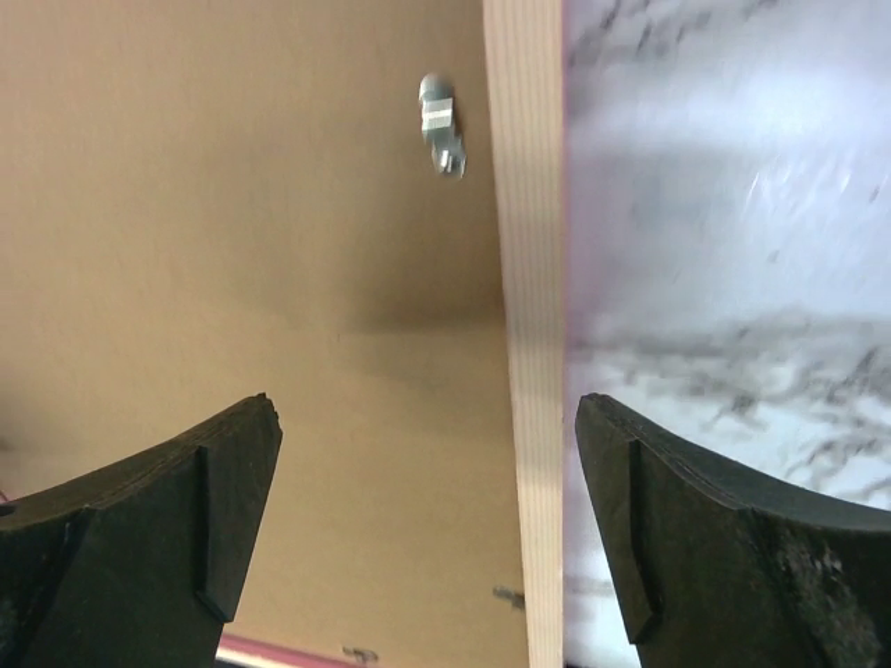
[INFO] claw tip to the board at (252, 209) distance: 8.4cm
